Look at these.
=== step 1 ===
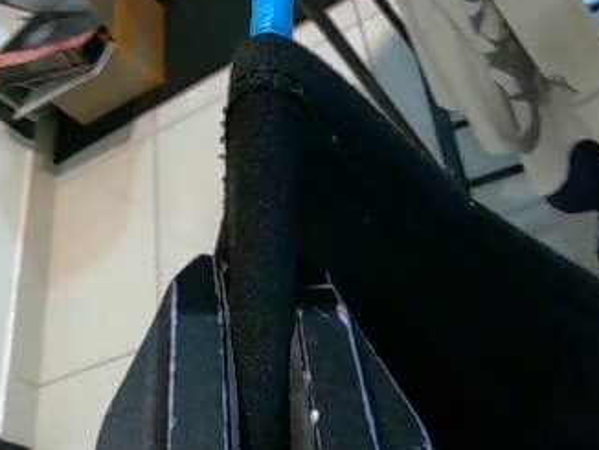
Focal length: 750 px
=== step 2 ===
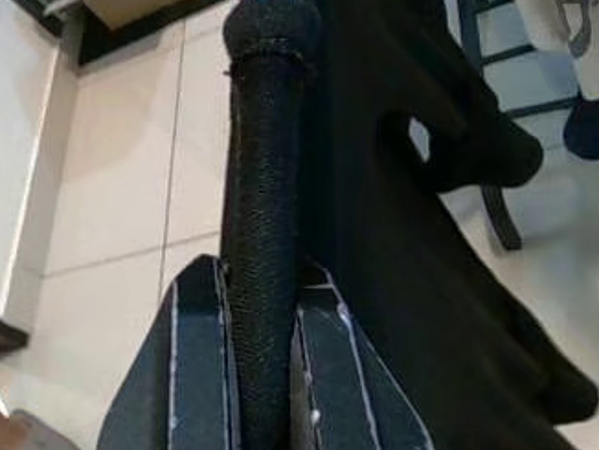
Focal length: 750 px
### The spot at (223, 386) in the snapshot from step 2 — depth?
7.9 centimeters

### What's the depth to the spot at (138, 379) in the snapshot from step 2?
8.1 centimeters

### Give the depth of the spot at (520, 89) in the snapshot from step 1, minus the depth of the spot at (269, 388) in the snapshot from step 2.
65.9 centimeters

